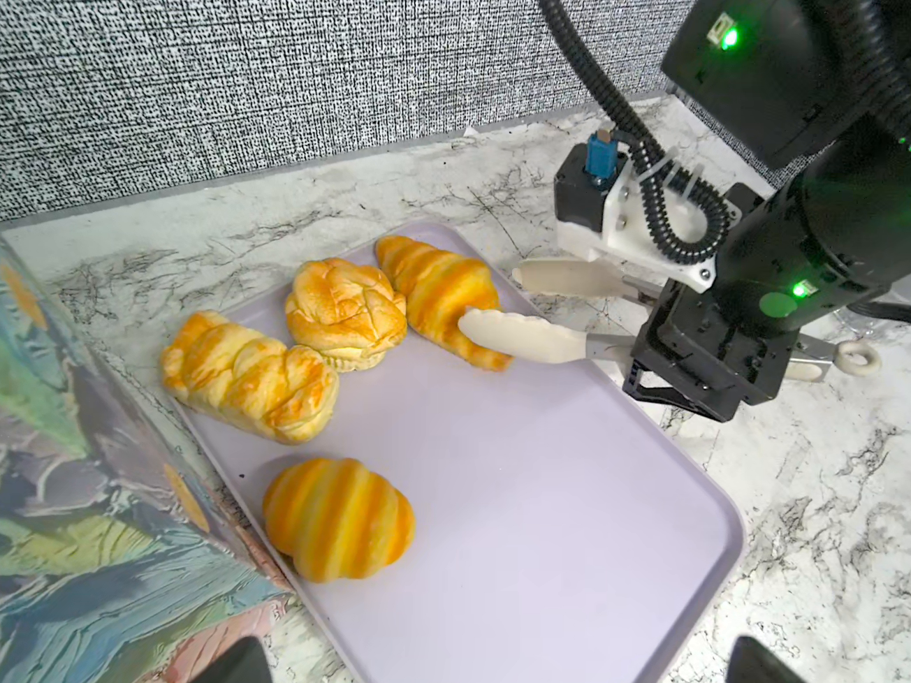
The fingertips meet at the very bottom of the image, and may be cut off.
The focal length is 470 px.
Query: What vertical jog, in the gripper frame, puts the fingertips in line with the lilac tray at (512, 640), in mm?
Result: 169 mm down
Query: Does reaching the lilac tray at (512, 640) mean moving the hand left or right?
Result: Right
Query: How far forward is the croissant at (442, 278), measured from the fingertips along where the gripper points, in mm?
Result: 304 mm
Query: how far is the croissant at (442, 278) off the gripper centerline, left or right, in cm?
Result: 3.5 cm left
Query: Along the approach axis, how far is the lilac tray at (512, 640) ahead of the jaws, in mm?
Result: 135 mm
